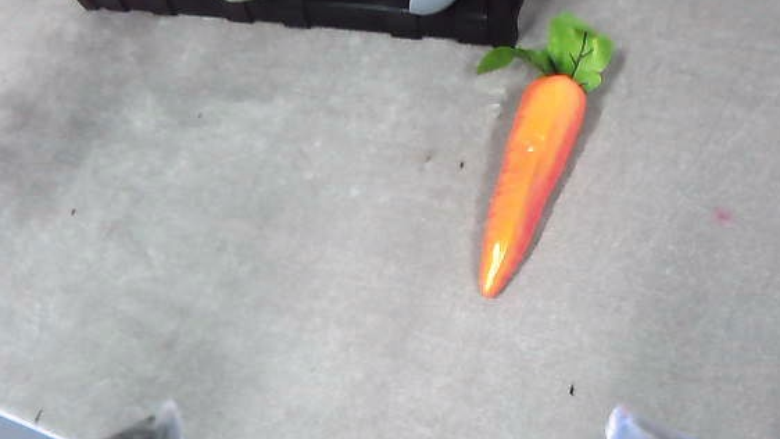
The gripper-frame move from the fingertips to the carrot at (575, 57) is eleven centimetres right, seven centimetres up and thirty centimetres forward.
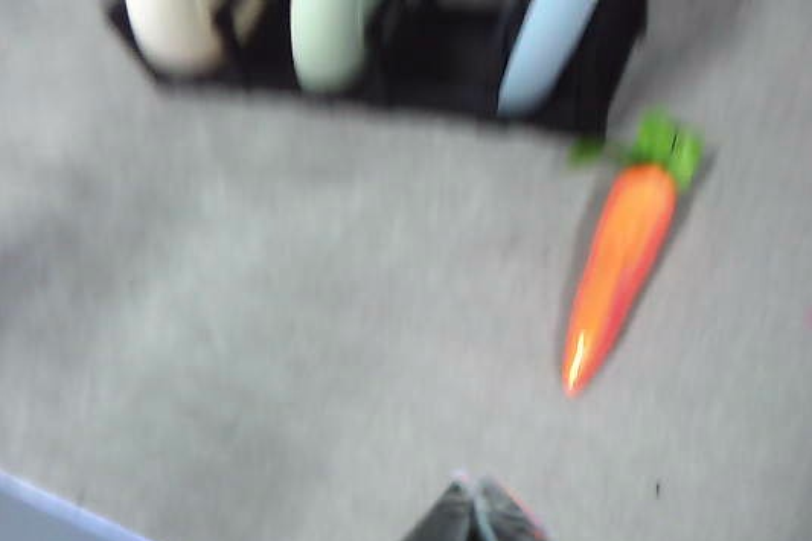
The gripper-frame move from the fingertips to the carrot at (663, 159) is eleven centimetres right, four centimetres up and thirty-two centimetres forward.
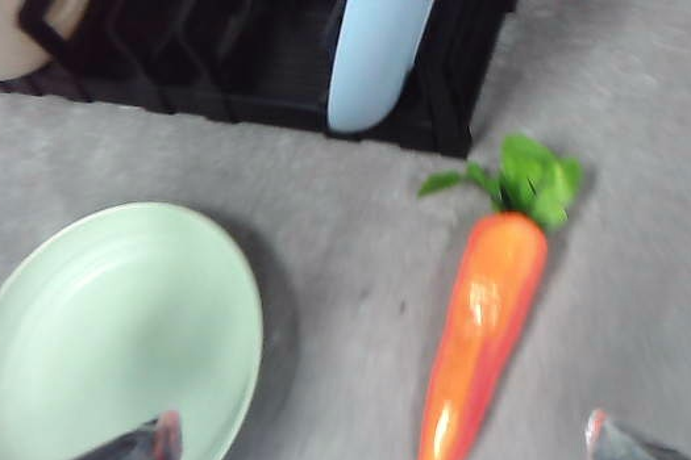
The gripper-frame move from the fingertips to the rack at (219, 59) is eleven centimetres left, nine centimetres up and thirty centimetres forward.
